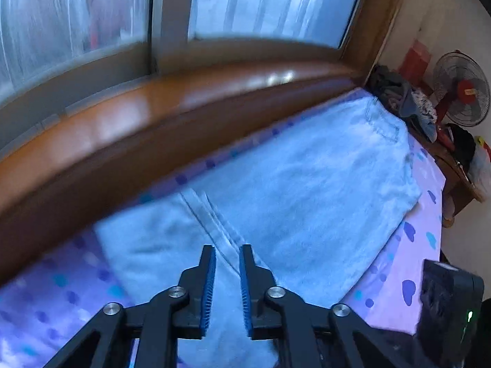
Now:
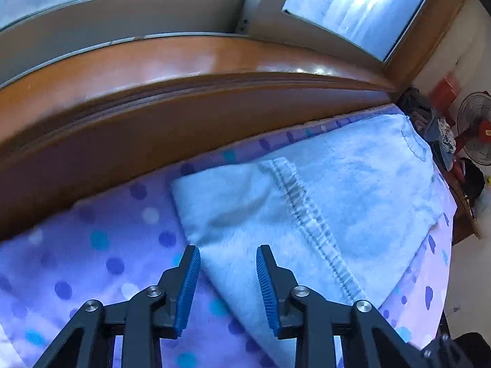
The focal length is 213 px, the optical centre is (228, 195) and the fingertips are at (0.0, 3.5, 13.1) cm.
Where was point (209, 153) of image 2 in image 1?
[131, 197]
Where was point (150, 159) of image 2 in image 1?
[83, 215]
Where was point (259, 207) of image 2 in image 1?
[173, 236]
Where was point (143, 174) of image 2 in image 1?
[78, 228]
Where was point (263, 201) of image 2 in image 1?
[175, 231]
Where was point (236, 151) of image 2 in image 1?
[152, 191]
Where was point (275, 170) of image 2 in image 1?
[183, 202]
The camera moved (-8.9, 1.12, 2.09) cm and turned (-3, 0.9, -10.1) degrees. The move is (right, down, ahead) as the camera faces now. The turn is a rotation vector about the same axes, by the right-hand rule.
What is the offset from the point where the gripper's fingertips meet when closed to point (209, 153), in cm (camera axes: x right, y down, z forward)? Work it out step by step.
In image 1: (131, 197)
Lens distortion: too large to triangulate
Estimated depth ≈ 19.0 cm
Right of the camera ≈ -1.7 cm
Down from the camera ≈ -3.9 cm
From the fingertips = (right, down, depth) - fingertips = (-1.7, -3.9, 19.0) - (0.0, 3.5, 13.1) = (-1.7, -7.4, 5.9) cm
Between the fingers? no
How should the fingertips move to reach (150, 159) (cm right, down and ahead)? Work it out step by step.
In image 1: (83, 215)
Lens distortion: too large to triangulate
Estimated depth ≈ 15.1 cm
Right of the camera ≈ -5.9 cm
Down from the camera ≈ -2.7 cm
From the fingertips = (right, down, depth) - fingertips = (-5.9, -2.7, 15.1) - (0.0, 3.5, 13.1) = (-5.9, -6.2, 2.0) cm
Between the fingers? no
